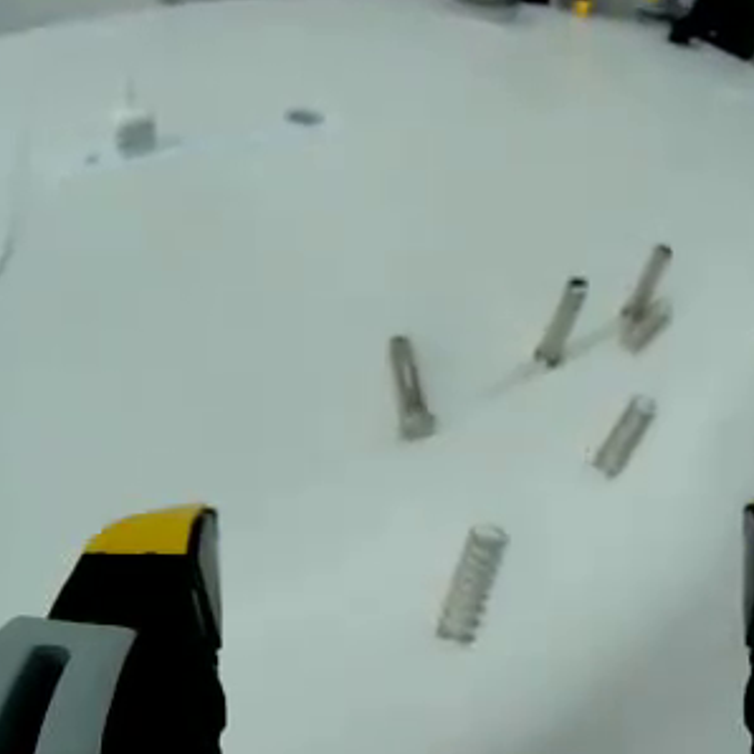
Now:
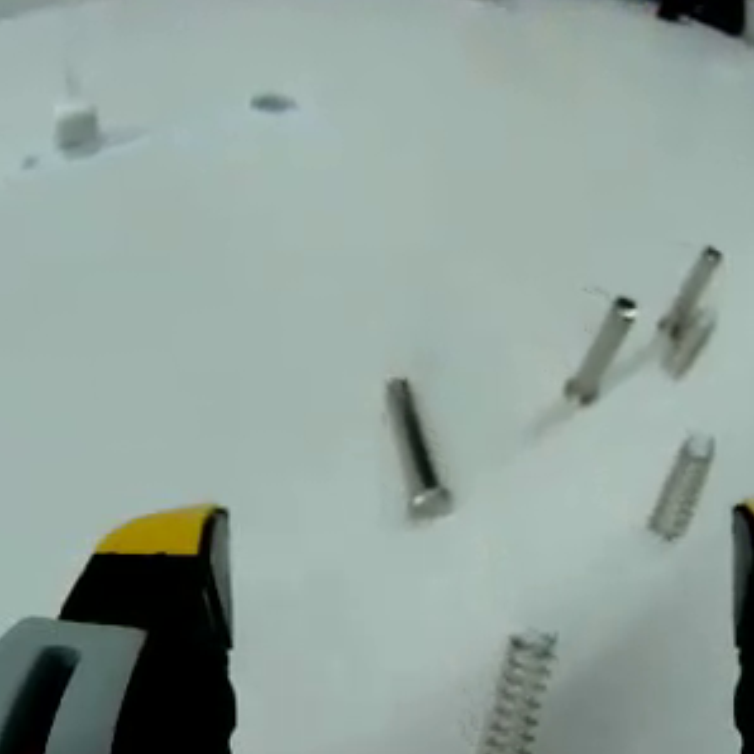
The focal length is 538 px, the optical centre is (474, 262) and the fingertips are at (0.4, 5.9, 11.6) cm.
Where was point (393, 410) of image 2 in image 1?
[394, 358]
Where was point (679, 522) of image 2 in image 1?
[619, 462]
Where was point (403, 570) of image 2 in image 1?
[393, 476]
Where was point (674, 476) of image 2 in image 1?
[619, 427]
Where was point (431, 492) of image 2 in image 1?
[420, 415]
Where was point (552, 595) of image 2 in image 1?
[509, 507]
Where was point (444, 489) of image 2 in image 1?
[430, 415]
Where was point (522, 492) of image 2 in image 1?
[492, 426]
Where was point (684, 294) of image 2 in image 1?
[642, 286]
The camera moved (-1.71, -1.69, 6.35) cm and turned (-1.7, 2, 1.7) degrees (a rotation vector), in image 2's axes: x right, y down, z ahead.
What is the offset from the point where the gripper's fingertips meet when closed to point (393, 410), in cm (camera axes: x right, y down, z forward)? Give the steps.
Same point in image 1: (394, 358)
Lens distortion: small
Without the rotation = (394, 358) rotated by (1.7, -2, -1.7) degrees = (378, 345)
Parallax in y = 345 - 410 = -65 px
Pixels from centre = 345 - 262 = 83 px
Depth = (focal length * move down - pixels from centre * move ahead) / parallax = (538 * (-1.69) - 83 * 6.35) / (-65) = (-909.22 - 527.05) / (-65) = -1436.27 / (-65) = 22.1 cm
Right of the camera ≈ -3.5 cm
Down from the camera ≈ 6.3 cm
From the fingertips = (right, down, depth) - fingertips = (-3.5, 6.3, 22.1) - (0.4, 5.9, 11.6) = (-3.9, 0.4, 10.5) cm
Would the fingertips close on that exact spot? no
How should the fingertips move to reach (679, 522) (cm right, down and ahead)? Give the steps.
Same point in image 1: (619, 462)
Lens distortion: too large to triangulate
Depth ≈ 19.1 cm
Right of the camera ≈ 8.4 cm
Down from the camera ≈ 10.7 cm
From the fingertips = (right, down, depth) - fingertips = (8.4, 10.7, 19.1) - (0.4, 5.9, 11.6) = (8.0, 4.8, 7.5) cm
Would the fingertips close on that exact spot? no
